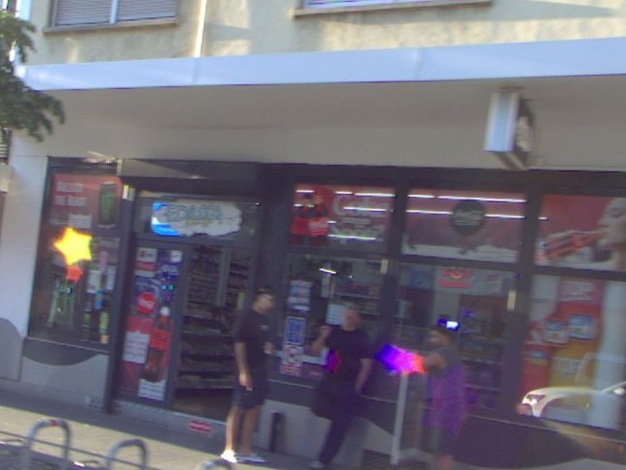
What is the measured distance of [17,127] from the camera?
707 cm

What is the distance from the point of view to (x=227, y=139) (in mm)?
10815

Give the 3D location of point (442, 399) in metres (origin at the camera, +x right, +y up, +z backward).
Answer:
(1.25, -1.56, -8.65)

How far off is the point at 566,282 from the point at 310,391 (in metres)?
2.94

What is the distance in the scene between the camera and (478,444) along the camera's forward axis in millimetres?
9065

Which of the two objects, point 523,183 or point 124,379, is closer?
point 523,183

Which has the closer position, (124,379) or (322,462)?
(322,462)

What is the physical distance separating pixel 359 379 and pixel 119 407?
3.42 meters

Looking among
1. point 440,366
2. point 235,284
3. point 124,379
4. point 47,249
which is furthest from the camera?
point 235,284

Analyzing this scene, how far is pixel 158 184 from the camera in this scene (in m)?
10.7

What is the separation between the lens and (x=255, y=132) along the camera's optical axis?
34.9ft

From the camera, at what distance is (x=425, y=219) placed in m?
9.64

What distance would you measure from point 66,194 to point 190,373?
11.5 feet

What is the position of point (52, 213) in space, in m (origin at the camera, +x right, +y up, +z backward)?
(-3.63, 0.31, -11.76)

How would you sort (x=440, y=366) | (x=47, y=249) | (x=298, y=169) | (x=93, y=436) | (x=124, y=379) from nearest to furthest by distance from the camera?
(x=440, y=366), (x=93, y=436), (x=298, y=169), (x=124, y=379), (x=47, y=249)

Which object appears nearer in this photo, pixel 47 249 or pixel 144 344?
pixel 144 344

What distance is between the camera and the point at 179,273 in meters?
10.8

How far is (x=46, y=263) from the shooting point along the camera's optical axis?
1188 centimetres

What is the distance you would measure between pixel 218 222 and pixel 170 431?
8.35 feet

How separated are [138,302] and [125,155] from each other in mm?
1918

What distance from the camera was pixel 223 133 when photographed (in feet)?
35.5

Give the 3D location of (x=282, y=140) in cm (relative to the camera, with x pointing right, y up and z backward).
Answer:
(-40, 107, -1047)

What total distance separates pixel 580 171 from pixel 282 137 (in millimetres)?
3345
